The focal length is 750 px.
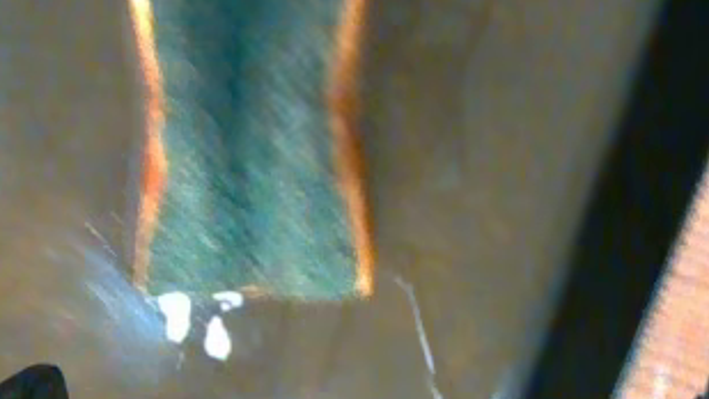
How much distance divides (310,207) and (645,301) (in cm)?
7.9

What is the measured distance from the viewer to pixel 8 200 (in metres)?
0.190

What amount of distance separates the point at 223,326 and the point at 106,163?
0.174 feet

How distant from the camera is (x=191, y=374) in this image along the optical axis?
20.8cm

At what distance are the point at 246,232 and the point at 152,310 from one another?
0.048 meters

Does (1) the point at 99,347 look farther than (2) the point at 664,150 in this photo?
Yes

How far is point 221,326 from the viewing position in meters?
0.204

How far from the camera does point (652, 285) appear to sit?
0.548 feet

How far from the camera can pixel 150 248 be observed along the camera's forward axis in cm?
17.2

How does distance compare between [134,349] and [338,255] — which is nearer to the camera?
[338,255]

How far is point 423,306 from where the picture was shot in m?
0.206

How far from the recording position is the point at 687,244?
0.677 ft

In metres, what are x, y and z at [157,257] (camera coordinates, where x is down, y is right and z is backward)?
(0.013, -0.045, -0.172)

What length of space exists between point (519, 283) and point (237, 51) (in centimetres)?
10.1

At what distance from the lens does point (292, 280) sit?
0.175 meters

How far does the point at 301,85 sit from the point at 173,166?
3.3 centimetres

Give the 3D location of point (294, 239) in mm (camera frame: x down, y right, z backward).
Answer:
(9, -13, -171)

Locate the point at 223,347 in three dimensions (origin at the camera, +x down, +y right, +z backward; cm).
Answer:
(4.0, -3.5, -20.6)

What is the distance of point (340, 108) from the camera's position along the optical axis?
0.541 ft

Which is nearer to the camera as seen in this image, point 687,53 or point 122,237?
point 687,53

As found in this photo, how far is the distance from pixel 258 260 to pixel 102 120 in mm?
54
